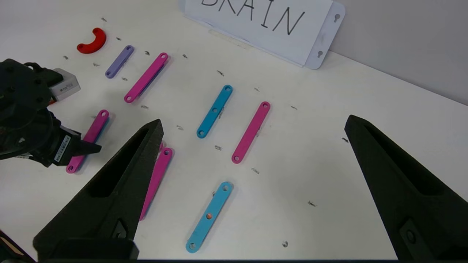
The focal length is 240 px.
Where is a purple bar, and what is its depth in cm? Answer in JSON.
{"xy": [120, 61], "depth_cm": 50.0}
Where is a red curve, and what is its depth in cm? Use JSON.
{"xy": [100, 42], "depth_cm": 52.4}
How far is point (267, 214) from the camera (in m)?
0.379
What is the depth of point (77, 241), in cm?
7.2
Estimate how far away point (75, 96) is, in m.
0.484
